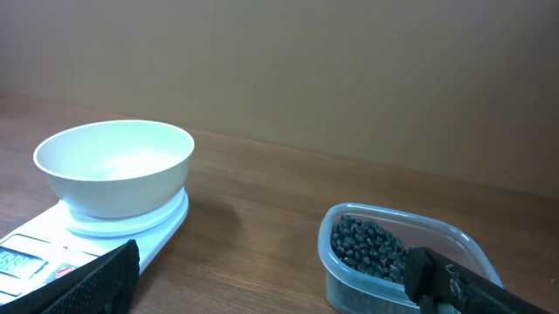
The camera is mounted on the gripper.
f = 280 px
To get the scale at (x=65, y=238) out of the picture by the longest sideways route, do I slide it left or right?
right
After a horizontal flip (left swapped with right), which half of the image would the round white smooth-sided bowl at (x=113, y=164) be in, right or left?
right
